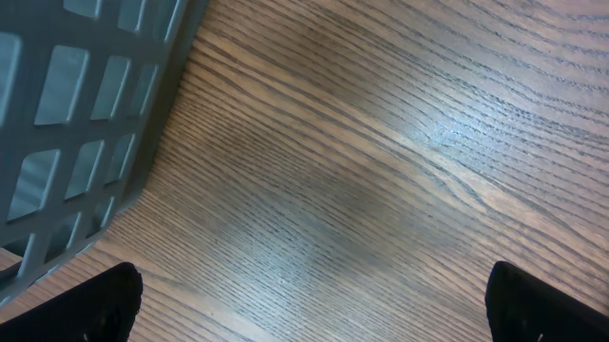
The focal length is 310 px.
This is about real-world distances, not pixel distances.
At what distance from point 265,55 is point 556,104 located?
0.534 ft

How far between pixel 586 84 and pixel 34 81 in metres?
0.236

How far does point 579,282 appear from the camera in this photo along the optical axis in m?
0.176

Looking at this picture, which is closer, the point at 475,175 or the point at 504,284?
the point at 504,284

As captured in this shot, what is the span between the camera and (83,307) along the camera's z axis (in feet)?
0.228

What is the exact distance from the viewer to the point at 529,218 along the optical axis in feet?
0.574

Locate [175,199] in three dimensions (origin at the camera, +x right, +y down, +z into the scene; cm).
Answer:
(-8.8, 1.9, 21.0)

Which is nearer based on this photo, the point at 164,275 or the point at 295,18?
the point at 295,18

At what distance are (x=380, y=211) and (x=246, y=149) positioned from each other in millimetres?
91

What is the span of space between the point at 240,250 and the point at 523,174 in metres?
0.178

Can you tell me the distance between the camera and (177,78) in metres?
0.190

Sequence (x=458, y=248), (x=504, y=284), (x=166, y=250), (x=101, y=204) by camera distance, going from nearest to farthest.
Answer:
(x=504, y=284)
(x=101, y=204)
(x=458, y=248)
(x=166, y=250)

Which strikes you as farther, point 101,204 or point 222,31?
point 222,31

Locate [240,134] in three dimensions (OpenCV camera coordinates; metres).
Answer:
(-0.041, -0.023, 0.194)

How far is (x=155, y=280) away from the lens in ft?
0.734

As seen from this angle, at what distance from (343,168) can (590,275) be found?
6.05 inches

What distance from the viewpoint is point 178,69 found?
186 millimetres

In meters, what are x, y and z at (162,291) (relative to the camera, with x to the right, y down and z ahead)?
(-0.105, 0.088, 0.224)

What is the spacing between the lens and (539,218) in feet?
0.571

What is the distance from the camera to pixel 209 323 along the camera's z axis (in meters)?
0.223

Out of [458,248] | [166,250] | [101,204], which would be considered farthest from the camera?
[166,250]

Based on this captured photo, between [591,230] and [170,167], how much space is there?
255 millimetres

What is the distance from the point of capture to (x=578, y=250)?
0.570 ft
